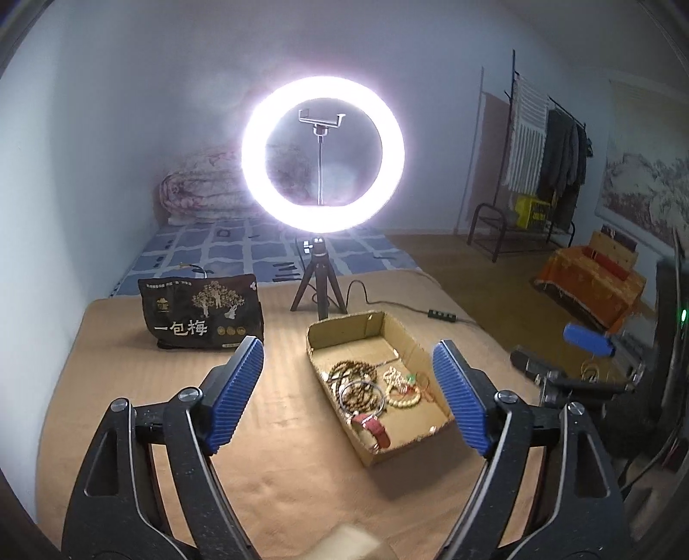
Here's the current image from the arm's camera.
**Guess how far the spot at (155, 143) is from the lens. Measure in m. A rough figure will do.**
0.84

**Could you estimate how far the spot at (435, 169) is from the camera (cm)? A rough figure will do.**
186

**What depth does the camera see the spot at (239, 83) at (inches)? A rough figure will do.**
45

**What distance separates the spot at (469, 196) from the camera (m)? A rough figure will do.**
2.07

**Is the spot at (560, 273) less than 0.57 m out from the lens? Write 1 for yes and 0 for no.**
0

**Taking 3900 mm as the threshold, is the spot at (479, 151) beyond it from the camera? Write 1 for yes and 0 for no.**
0

